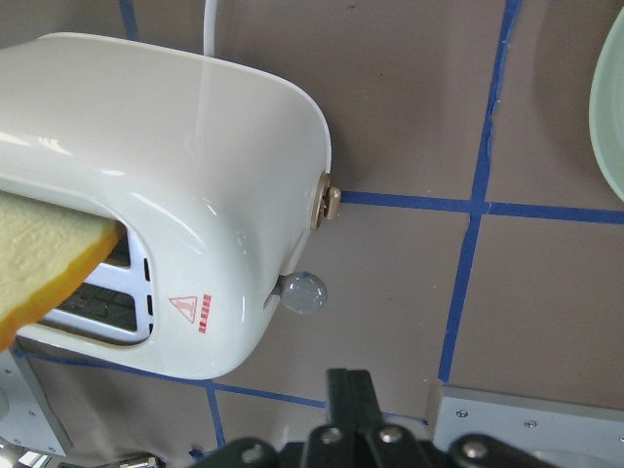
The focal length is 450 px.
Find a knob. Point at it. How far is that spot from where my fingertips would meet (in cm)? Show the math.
Where the fingertips would meet: at (348, 400), depth ≈ 16.0 cm
Knob: at (301, 292), depth ≈ 22.0 cm
Forward = object depth − fingertip depth = 22.0 − 16.0 = 6.0 cm
Right of the fingertips ≈ -1.9 cm
Down from the fingertips ≈ -3.0 cm
Total distance = √(forward² + right² + down²) = √(6.0² + (-1.9)² + (-3.0)²) = 7.0 cm
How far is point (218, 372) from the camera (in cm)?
22.8
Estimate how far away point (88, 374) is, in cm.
54.0
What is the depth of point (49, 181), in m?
0.186
